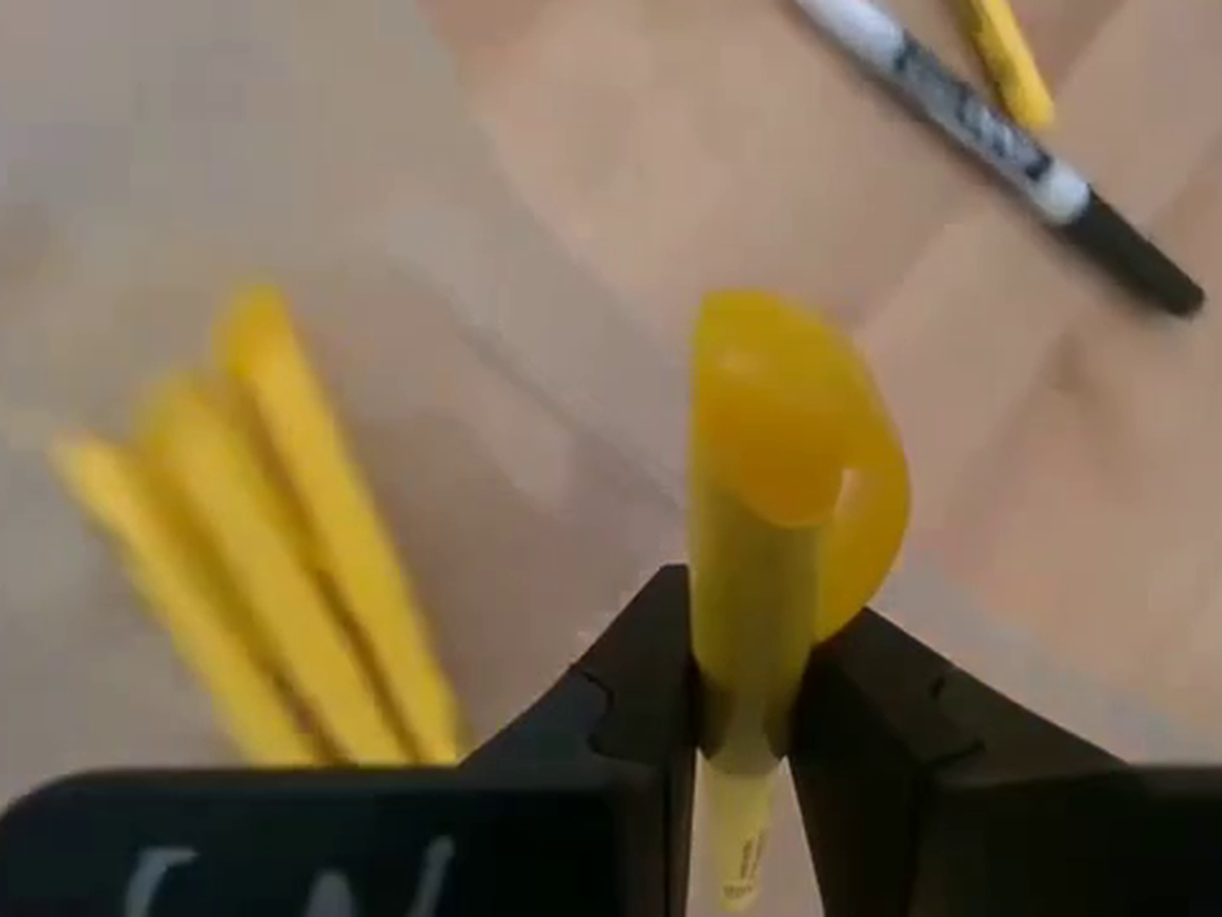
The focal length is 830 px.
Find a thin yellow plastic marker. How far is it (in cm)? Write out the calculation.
Pixel: (260, 352)
Edges: (314, 542), (375, 515)
Size in pixels = √((375 - 314)² + (542 - 515)²) = 67 px
Physical size ≈ 1.2 cm
Distance = focal length · physical size / size in pixels = 830 · 1.2 / 67 = 14.9 cm
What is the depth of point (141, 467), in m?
0.148
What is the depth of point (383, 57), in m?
0.166
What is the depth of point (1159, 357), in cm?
23.3
